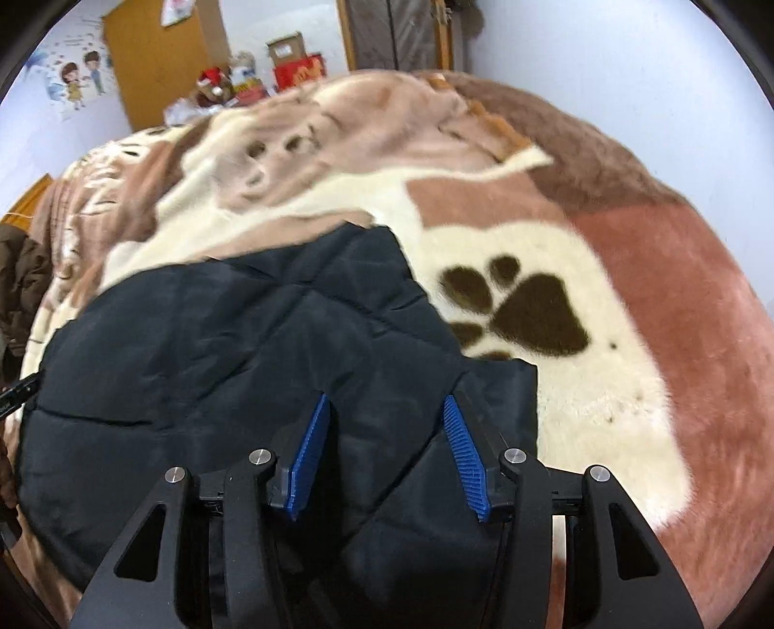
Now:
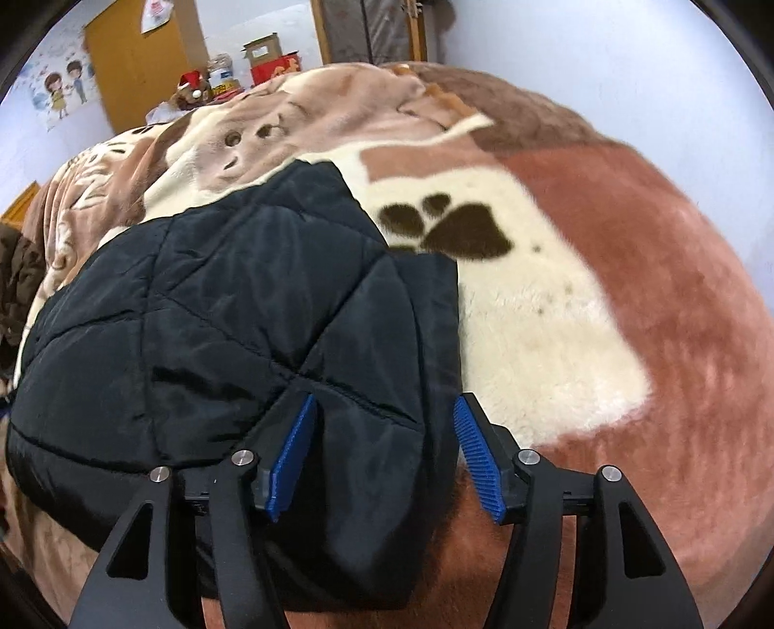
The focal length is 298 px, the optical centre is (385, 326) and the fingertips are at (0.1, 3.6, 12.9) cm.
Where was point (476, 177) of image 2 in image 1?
[545, 236]
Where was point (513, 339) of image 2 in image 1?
[581, 450]
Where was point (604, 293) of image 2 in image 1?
[669, 399]
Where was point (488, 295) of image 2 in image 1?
[563, 401]
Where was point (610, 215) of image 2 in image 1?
[682, 302]
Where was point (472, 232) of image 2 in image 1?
[546, 315]
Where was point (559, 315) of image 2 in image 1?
[627, 425]
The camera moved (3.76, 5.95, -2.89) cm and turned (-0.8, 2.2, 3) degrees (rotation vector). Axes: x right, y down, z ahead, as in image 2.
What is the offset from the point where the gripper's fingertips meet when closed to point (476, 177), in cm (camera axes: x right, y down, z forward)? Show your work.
In image 1: (545, 236)
Lens distortion: too large to triangulate
Estimated depth ≈ 26.1 cm
Right of the camera ≈ 9.1 cm
Down from the camera ≈ -14.9 cm
Offset = (right, down, depth) − fingertips = (9.1, -14.9, 26.1) − (0.1, 3.6, 12.9) = (9.0, -18.5, 13.2) cm
Would closing now pinch that exact spot? no
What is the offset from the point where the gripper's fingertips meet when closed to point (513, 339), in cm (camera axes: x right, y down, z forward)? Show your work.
In image 1: (581, 450)
Lens distortion: too large to triangulate
Estimated depth ≈ 17.0 cm
Right of the camera ≈ 7.8 cm
Down from the camera ≈ 0.8 cm
Offset = (right, down, depth) − fingertips = (7.8, 0.8, 17.0) − (0.1, 3.6, 12.9) = (7.7, -2.8, 4.1) cm
Would closing now pinch that exact spot? no
